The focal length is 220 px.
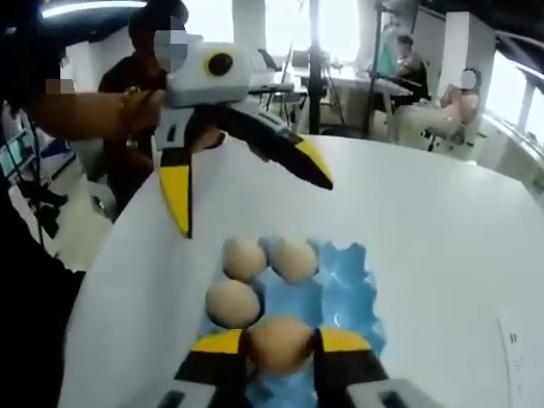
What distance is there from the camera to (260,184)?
1.135 ft

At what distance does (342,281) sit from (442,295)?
0.136m

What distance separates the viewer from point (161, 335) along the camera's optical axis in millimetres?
164

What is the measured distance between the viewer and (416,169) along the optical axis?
0.390 meters

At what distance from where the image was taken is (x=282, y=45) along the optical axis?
288.9 cm

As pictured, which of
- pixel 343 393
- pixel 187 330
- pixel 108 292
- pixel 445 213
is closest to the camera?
pixel 343 393

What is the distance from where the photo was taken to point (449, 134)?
4.520 ft

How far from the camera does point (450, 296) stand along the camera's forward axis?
0.176 meters

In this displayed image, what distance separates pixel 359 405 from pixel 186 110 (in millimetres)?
220

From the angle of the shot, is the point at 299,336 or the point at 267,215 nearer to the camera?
the point at 299,336

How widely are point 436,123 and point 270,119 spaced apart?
1.967 metres

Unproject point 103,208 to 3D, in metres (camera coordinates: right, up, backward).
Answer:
(-0.812, 0.002, -0.823)

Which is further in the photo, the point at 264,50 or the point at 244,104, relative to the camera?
the point at 264,50

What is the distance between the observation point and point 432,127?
1447 mm

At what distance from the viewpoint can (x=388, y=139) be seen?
1860 mm

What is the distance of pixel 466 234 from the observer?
24.6cm

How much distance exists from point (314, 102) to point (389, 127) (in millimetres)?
1601

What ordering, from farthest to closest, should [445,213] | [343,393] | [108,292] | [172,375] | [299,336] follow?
[445,213], [108,292], [172,375], [299,336], [343,393]

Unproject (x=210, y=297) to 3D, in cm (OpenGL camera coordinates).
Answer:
(-4.7, -7.0, -15.0)

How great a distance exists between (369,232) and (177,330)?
9.90 inches

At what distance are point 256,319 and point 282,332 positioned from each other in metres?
0.059

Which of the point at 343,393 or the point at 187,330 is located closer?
the point at 343,393

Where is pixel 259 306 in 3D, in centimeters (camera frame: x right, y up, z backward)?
(-1.1, -8.2, -16.2)
